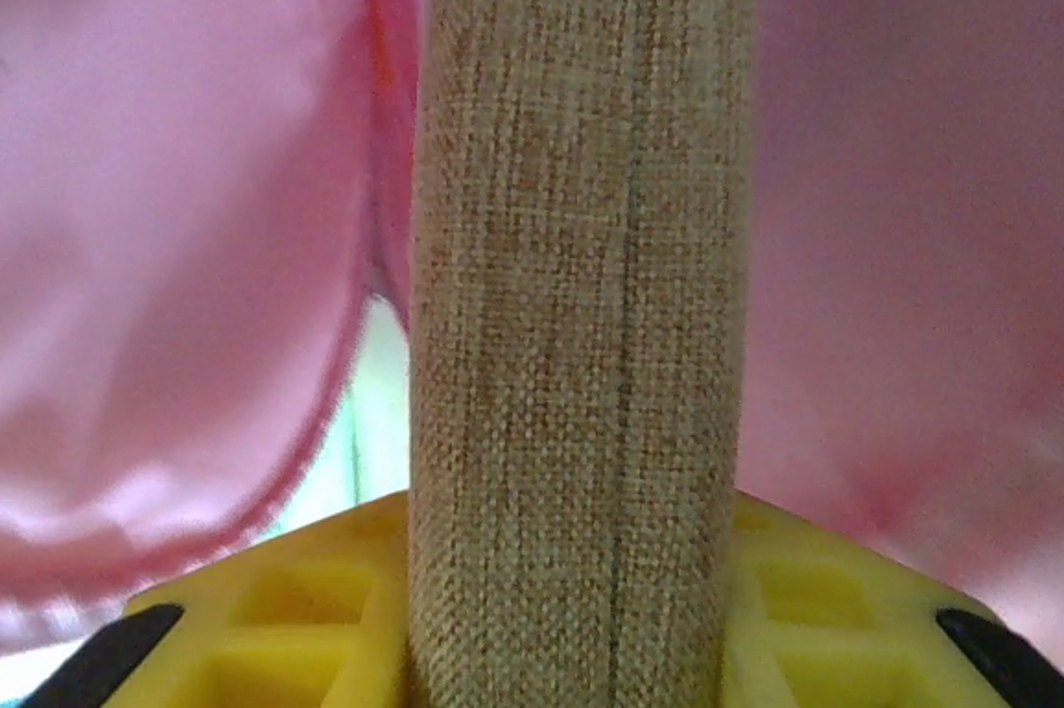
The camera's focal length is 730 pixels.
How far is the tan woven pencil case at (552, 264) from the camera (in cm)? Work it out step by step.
Physical span ≈ 2.9 cm
Endpoints: (415, 261), (745, 269)
Span in the image = √((745 − 415)² + (269 − 261)²) = 330 px
Distance from the camera = focal length × physical span ÷ span in the image = 730 × 2.9 ÷ 330 = 6.4 cm
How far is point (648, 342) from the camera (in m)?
0.062
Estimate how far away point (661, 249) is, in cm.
6.2
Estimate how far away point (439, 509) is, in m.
0.060
